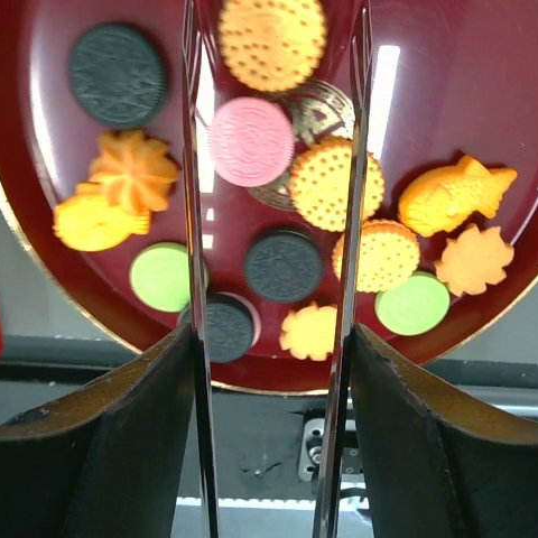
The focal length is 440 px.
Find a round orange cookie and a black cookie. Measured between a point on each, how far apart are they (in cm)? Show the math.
Round orange cookie: pixel (322, 168), depth ≈ 22.4 cm
Black cookie: pixel (118, 75), depth ≈ 20.1 cm
Difference across the image ≈ 10.3 cm
Depth difference = 22.4 − 20.1 = 2.3 cm
Distance = √(difference across the image² + depth difference²) = √(10.3² + 2.3²) = 10.6 cm
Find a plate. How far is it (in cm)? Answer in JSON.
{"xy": [516, 84], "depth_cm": 21.8}
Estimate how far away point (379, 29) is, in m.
0.205
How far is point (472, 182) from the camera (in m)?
0.225
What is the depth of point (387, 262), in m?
0.245
